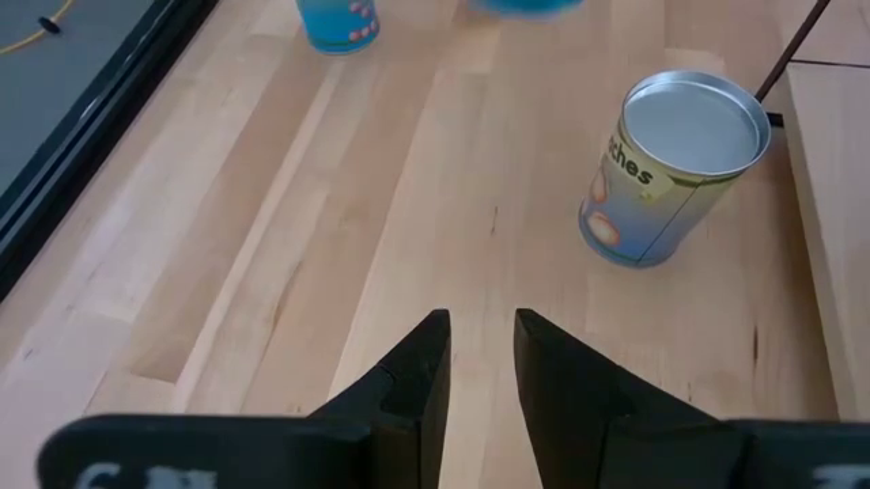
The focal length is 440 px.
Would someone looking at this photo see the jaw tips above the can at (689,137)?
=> No.
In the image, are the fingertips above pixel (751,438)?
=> Yes.
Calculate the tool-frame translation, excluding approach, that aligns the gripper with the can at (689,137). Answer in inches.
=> Move 4.3 in right and 1.3 in up.
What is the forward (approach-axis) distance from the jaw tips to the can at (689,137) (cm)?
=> About 11.8 cm, forward only.
